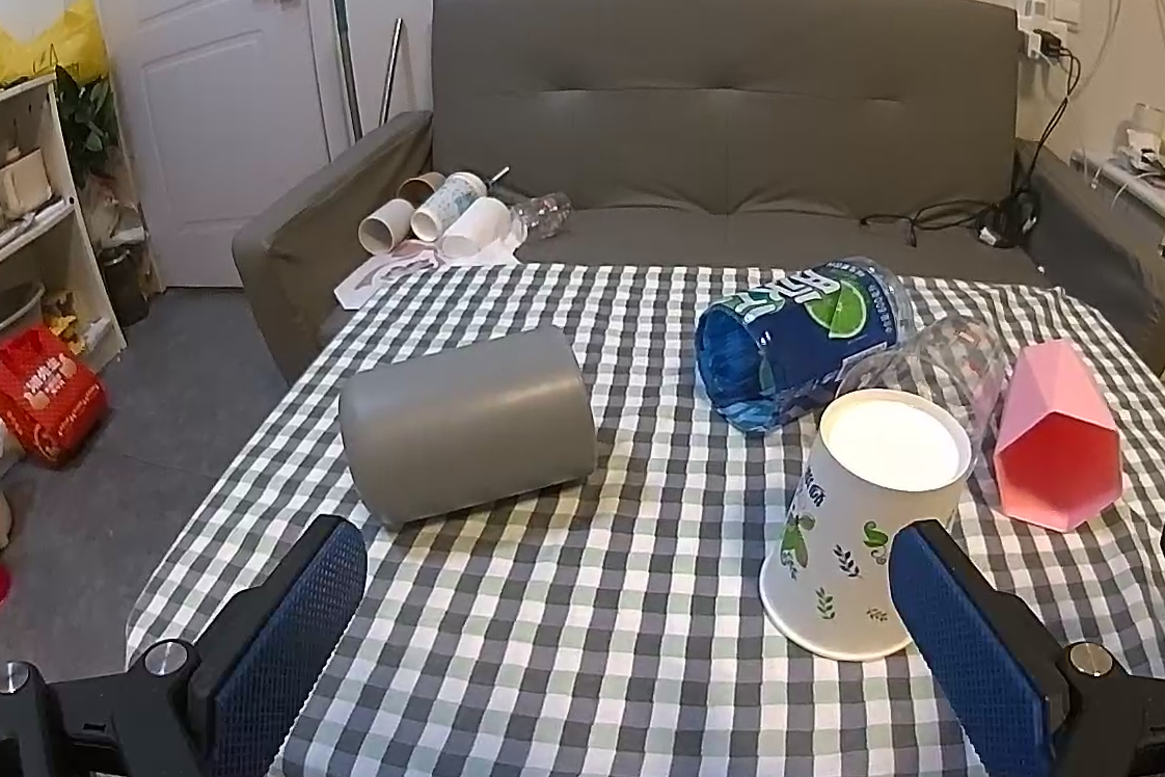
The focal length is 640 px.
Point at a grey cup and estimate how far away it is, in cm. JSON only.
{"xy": [469, 425], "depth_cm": 24.9}
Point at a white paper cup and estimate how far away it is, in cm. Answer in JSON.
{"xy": [863, 529], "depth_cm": 18.3}
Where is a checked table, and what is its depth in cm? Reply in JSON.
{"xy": [568, 627], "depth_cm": 22.6}
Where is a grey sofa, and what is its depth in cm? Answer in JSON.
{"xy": [723, 117], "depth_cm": 111.7}
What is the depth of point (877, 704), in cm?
18.8
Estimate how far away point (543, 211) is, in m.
1.035
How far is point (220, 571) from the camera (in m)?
0.236
